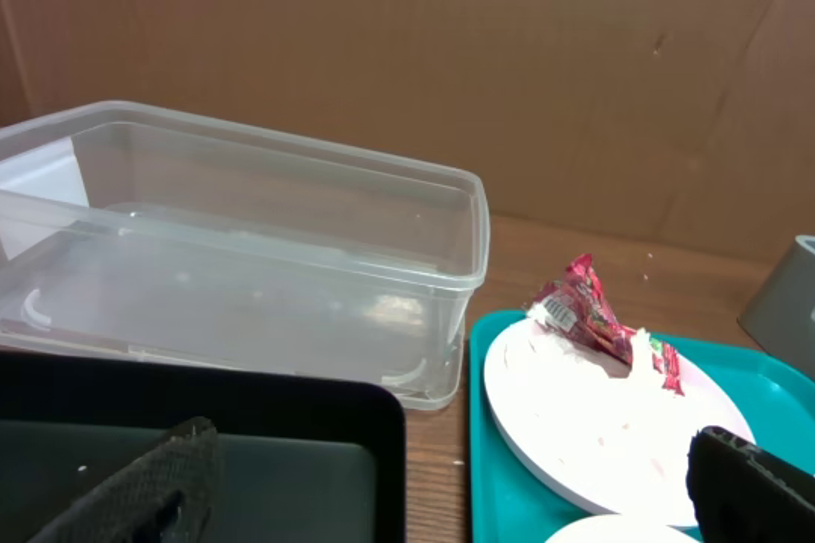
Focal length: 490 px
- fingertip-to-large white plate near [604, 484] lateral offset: Right 8.8 cm
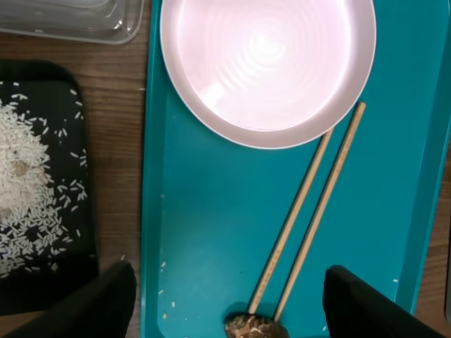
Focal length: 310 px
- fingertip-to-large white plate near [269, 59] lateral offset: Right 3.4 cm
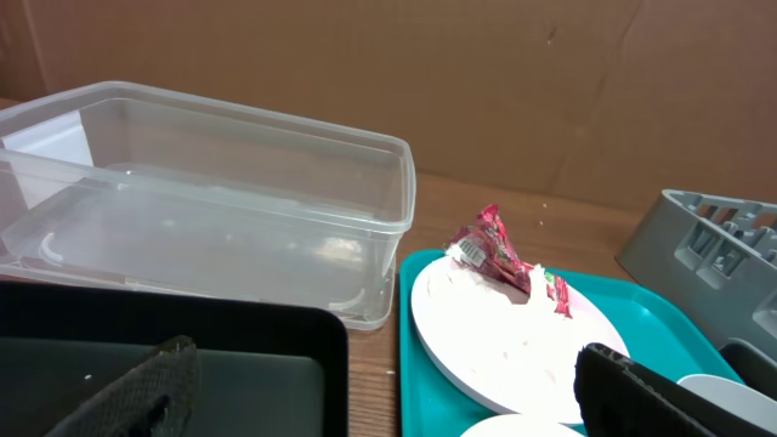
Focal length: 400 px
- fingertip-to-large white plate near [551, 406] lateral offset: Right 11.9 cm
